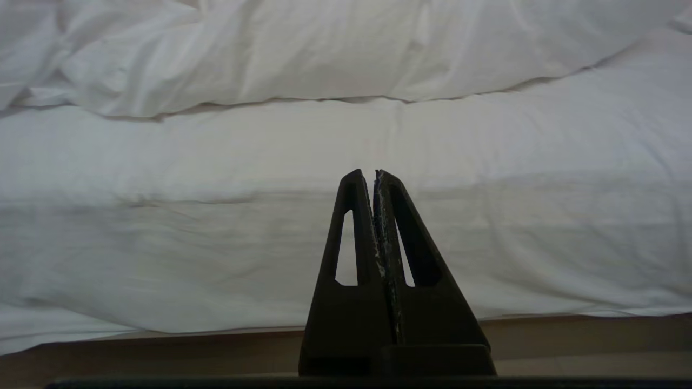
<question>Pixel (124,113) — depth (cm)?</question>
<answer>About 42.0 cm from the camera.</answer>
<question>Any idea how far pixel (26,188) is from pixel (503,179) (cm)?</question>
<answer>The distance is about 53.5 cm.</answer>
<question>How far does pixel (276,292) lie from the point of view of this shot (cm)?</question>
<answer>46.0 cm.</answer>
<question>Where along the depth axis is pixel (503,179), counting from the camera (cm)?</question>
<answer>Close to 39.5 cm.</answer>
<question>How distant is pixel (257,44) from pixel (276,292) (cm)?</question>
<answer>Straight line: 31.2 cm.</answer>
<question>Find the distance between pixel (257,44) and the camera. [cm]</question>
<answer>Roughly 41.6 cm from the viewpoint.</answer>
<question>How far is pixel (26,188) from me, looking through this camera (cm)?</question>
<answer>38.6 cm or so.</answer>
